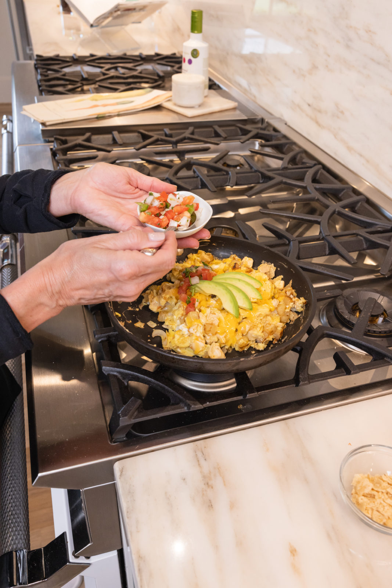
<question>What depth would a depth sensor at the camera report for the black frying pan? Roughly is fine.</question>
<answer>78 cm</answer>
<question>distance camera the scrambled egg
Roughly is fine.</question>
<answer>83 cm</answer>
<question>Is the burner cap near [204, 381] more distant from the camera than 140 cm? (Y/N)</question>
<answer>N</answer>
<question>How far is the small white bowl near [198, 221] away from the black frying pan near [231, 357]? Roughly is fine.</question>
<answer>26 cm</answer>
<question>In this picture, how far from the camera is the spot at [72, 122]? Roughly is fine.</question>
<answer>144 cm</answer>
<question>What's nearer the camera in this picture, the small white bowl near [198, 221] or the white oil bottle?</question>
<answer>the small white bowl</answer>
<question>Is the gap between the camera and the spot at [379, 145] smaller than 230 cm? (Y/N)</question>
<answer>Y</answer>
